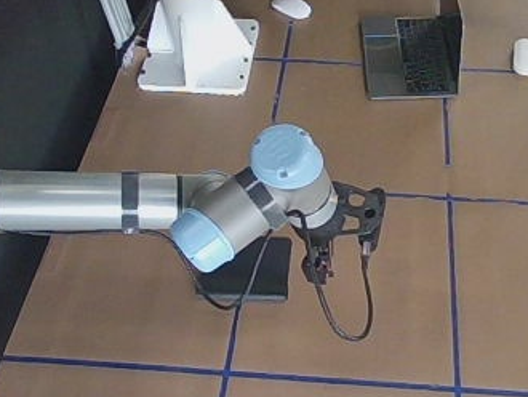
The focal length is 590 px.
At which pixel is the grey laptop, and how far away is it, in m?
(421, 55), 1.495 m
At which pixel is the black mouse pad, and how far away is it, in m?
(271, 277), 1.127 m
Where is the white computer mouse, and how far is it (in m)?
(295, 7), 1.567 m
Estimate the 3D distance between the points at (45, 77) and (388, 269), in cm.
84.4
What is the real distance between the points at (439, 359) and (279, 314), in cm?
29.9
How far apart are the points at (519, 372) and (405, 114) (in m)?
0.64
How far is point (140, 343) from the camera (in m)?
1.06
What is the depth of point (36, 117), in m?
1.27
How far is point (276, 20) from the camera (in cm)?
157.6
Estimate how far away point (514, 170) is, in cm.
128.7
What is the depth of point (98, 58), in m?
1.55
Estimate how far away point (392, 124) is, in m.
1.36
